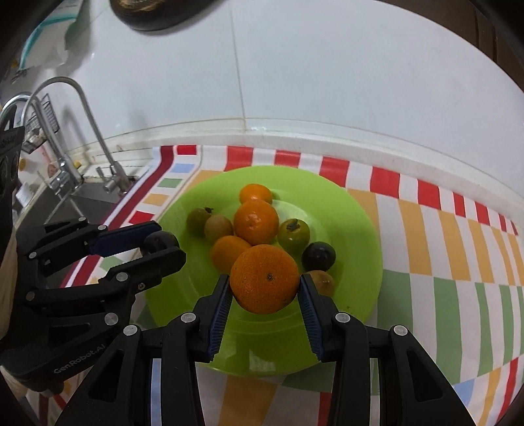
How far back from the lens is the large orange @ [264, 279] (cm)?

10.2 centimetres.

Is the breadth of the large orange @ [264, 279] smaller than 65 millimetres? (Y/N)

Y.

